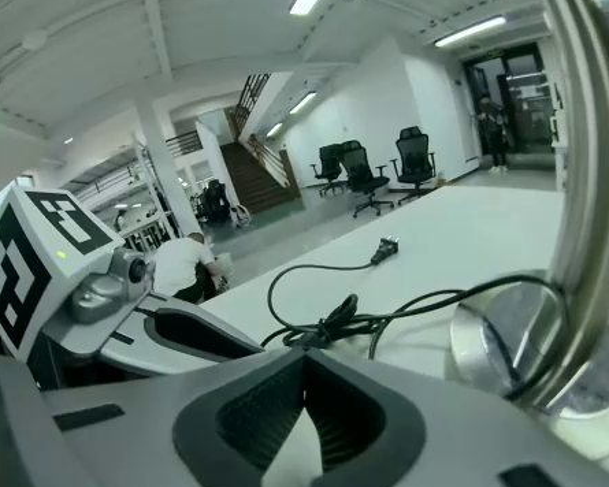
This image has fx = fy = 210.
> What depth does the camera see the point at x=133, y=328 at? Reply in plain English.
That's 0.10 metres.
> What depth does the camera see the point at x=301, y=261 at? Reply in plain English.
That's 0.36 metres.
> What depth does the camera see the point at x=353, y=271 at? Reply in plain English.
That's 0.28 metres.
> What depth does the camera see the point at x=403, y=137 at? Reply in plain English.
That's 2.87 metres.
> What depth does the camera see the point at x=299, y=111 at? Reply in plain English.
That's 4.94 metres.
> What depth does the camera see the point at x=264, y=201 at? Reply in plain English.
That's 4.82 metres.
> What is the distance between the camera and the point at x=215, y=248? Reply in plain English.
It's roughly 3.17 metres from the lens.
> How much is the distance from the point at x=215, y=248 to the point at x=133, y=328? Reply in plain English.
Close to 3.34 metres.
